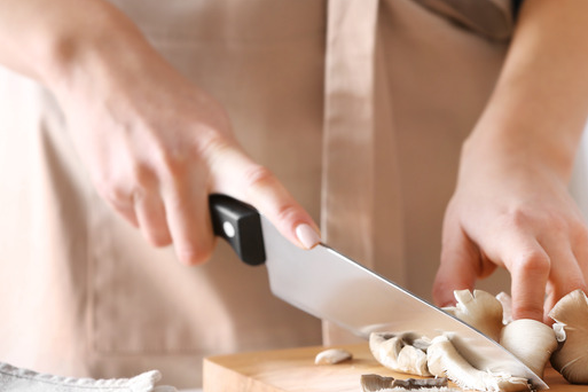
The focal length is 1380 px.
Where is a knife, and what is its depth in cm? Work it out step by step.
Position in the image: (349, 290)
Opposite edges: (211, 221), (546, 386)
Apparent span = √((546 - 211)² + (386 - 221)²) = 373 px
Physical span ≈ 25.5 cm
Depth = focal length × physical span / apparent span = 1380 × 25.5 / 373 = 94.3 cm
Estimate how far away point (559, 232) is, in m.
0.966
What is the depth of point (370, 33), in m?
1.120
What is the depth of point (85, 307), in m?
1.146
